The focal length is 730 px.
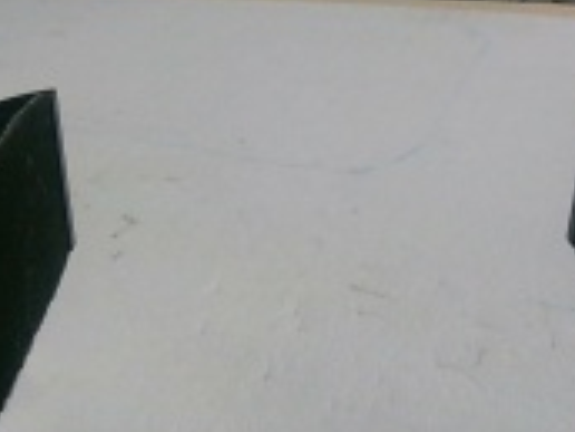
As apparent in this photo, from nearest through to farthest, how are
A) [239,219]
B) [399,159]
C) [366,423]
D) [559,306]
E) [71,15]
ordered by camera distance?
[366,423], [559,306], [239,219], [399,159], [71,15]

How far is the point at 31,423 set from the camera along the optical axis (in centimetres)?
19.1

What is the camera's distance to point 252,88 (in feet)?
1.185

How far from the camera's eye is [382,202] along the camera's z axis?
26.5 cm

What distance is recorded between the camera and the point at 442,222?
0.251 m

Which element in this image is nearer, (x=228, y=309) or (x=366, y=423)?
(x=366, y=423)

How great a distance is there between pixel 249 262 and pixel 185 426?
68 millimetres

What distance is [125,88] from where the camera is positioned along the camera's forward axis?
37.7 centimetres

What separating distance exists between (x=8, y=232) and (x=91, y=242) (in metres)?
0.171

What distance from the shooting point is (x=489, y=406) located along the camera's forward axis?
185 millimetres

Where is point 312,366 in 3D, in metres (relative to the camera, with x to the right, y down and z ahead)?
(0.007, 0.041, 0.201)

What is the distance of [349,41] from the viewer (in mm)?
406

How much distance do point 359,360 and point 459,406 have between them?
1.16 inches

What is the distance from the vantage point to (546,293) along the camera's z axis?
217 mm

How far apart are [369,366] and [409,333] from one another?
0.017 meters

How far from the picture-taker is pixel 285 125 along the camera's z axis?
324 millimetres

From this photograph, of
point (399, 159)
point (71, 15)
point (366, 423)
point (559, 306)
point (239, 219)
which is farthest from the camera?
point (71, 15)

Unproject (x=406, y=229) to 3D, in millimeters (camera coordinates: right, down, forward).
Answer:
(40, 4, 249)

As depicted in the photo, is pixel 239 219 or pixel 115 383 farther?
pixel 239 219

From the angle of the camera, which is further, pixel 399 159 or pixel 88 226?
pixel 399 159

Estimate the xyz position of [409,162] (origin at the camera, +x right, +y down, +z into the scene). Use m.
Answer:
(0.048, -0.021, 0.288)

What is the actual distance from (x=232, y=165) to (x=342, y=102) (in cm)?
7.2
